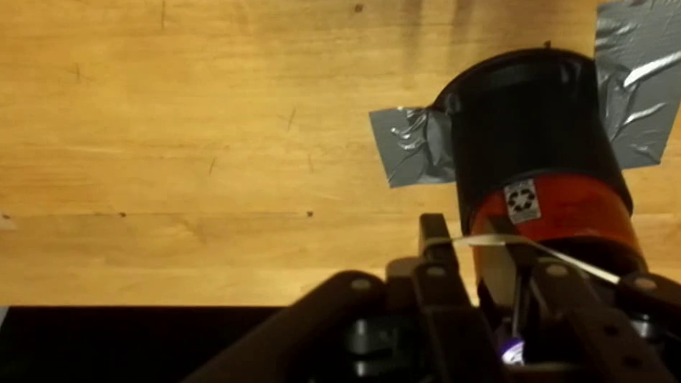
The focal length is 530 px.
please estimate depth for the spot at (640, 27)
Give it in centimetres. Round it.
About 24 centimetres.
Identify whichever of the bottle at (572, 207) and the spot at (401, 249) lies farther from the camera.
The spot at (401, 249).
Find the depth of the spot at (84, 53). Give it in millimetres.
About 266 millimetres.
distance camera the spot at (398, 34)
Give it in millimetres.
About 246 millimetres.
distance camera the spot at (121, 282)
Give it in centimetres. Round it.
About 51 centimetres.
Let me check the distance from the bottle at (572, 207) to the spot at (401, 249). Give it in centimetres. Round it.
About 22 centimetres.
